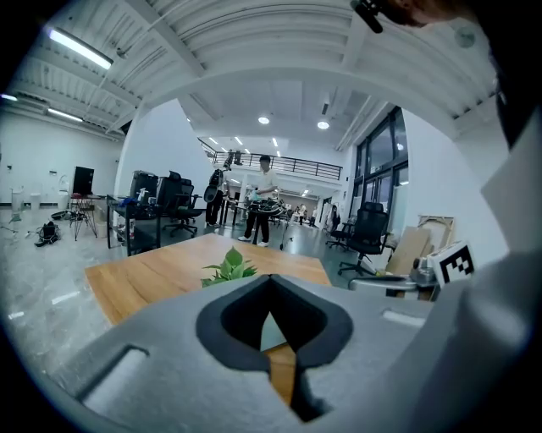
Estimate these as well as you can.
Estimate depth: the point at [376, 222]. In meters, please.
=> The camera is 1.731 meters from the point at [376, 222].
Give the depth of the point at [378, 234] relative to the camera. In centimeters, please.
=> Roughly 167.3 centimeters.
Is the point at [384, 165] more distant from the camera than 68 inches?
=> yes
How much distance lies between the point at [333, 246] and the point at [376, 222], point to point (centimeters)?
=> ~190.1 centimeters
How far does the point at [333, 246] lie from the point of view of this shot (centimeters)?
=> Estimated at 344.9 centimeters.
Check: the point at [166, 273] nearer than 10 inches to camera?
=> no
